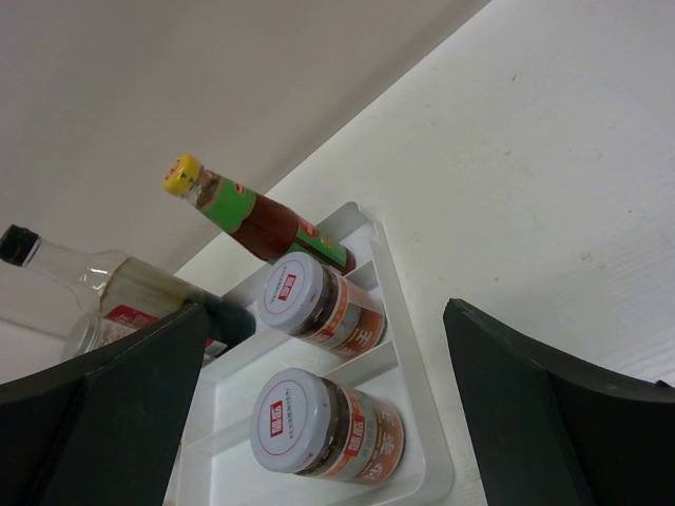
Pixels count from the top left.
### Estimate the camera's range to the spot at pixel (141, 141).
That's 56.2 centimetres.

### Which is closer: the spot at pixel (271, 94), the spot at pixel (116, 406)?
The spot at pixel (116, 406) is in front.

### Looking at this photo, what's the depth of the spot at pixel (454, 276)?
33.5 centimetres.

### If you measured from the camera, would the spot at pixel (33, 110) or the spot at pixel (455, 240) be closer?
The spot at pixel (455, 240), by the look of it.

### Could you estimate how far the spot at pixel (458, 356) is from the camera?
Estimated at 13.1 centimetres.

